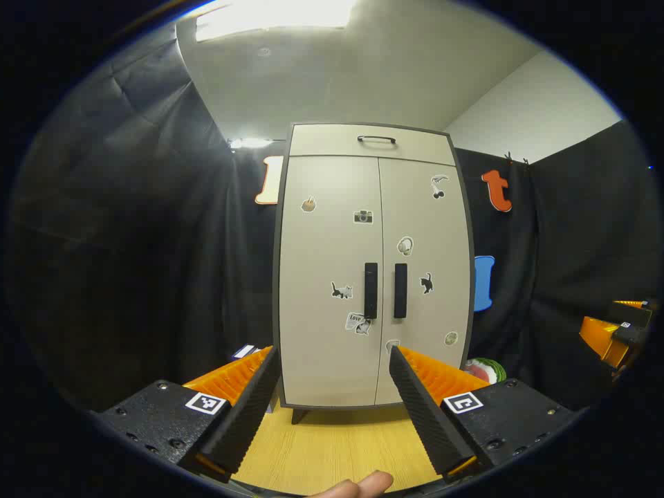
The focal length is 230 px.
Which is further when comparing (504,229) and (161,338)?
(504,229)

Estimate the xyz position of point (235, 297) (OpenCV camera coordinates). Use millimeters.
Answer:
(-446, 254, 930)

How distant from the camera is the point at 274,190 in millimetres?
972

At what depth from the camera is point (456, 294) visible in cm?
48.9

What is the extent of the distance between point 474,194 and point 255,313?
4.017 ft

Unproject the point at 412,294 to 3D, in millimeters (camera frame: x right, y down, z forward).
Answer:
(192, 124, 492)

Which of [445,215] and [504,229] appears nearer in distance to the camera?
[445,215]

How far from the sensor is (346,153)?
1.805ft

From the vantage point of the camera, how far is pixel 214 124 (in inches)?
28.61

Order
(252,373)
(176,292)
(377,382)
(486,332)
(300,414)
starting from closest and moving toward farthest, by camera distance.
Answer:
(252,373), (377,382), (300,414), (176,292), (486,332)

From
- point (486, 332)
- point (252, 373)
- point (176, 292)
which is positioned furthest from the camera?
point (486, 332)

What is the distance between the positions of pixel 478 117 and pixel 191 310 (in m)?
1.963

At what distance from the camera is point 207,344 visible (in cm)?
74.0

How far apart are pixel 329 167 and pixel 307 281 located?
33.1cm

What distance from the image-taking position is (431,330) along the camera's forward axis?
0.480 m

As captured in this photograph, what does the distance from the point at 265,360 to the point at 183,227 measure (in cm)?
74.0

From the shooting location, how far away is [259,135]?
1111 mm

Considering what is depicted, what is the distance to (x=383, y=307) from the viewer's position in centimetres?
48.9

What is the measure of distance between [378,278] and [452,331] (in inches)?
10.48

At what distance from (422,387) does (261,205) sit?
1.031m

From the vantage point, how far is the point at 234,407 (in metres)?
0.066

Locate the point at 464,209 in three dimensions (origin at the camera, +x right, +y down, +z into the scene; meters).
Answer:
(0.360, -0.125, 0.518)

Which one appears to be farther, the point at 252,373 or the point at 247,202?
the point at 247,202
